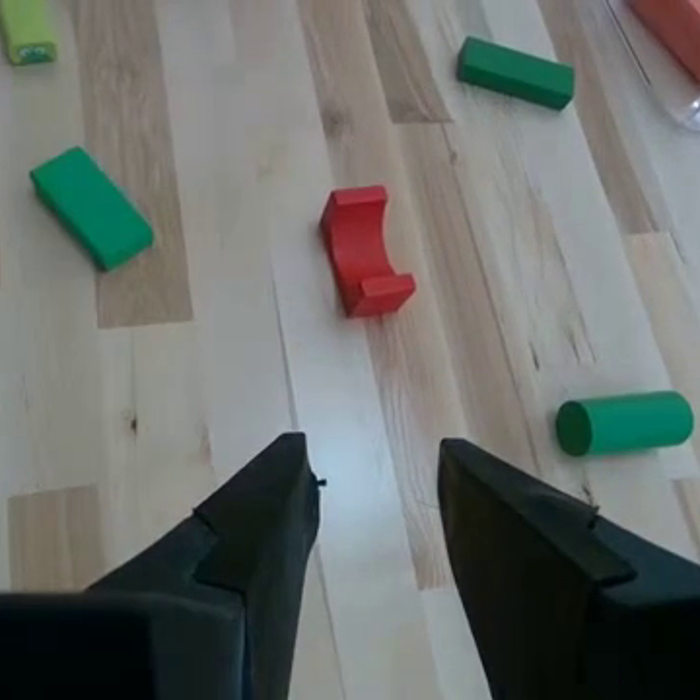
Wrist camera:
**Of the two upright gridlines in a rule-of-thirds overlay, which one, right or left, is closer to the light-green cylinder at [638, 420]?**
right

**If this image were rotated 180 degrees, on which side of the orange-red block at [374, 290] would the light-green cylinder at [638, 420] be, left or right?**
left

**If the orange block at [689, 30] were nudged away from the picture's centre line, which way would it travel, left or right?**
right

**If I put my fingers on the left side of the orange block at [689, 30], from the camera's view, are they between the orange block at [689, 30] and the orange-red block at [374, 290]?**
yes

